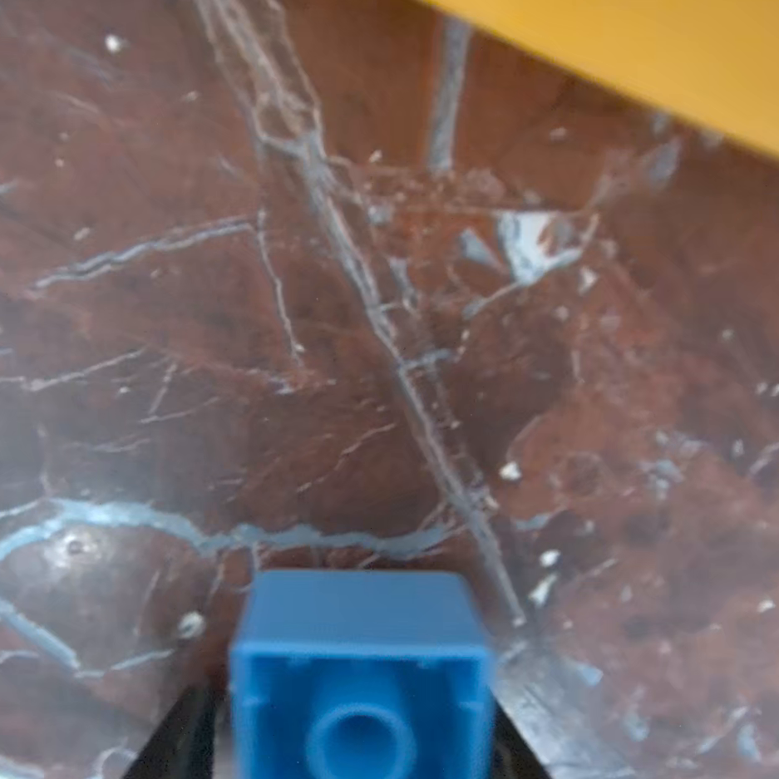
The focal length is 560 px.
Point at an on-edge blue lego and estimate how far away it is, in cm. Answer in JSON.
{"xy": [362, 653], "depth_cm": 7.5}
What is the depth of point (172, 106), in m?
0.080
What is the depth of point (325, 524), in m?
0.091
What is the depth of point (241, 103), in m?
0.080
